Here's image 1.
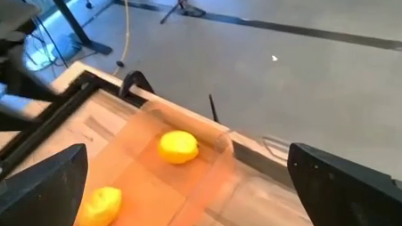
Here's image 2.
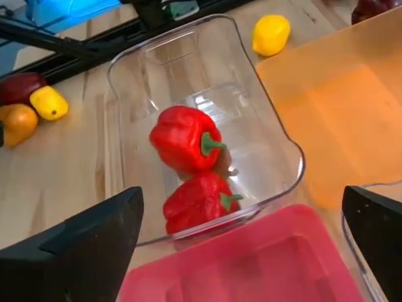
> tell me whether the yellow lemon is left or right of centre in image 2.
right
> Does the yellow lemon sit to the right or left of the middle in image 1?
left
